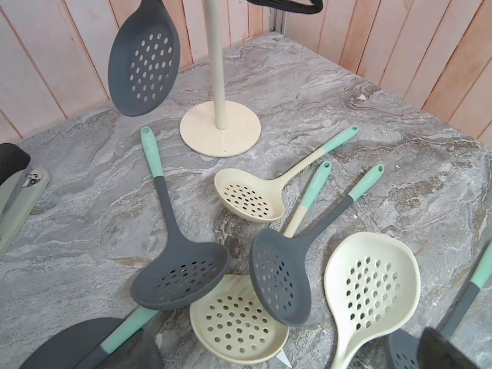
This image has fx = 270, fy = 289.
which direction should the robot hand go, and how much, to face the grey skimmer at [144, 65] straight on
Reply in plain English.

Correction is 13.8 cm to the left and 7.1 cm up.

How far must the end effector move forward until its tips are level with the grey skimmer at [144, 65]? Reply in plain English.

Roughly 22.4 cm ahead of the tips.

